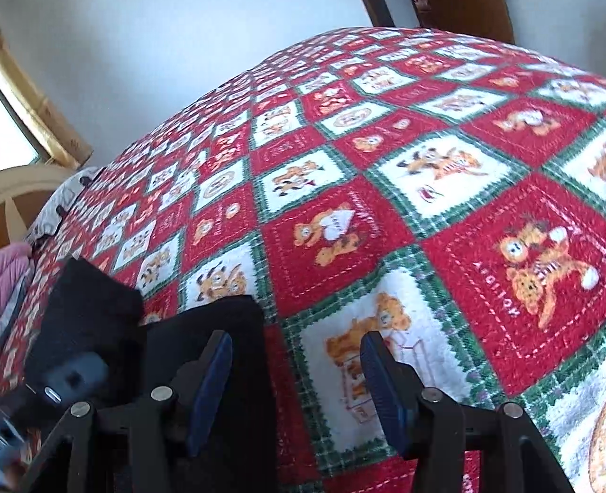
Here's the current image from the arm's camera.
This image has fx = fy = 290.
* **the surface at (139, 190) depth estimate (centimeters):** 57.6
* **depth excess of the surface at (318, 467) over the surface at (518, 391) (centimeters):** 2.8
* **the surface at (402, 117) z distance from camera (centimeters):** 27.5
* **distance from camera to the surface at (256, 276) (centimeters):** 21.1
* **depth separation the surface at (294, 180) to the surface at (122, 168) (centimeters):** 63.7
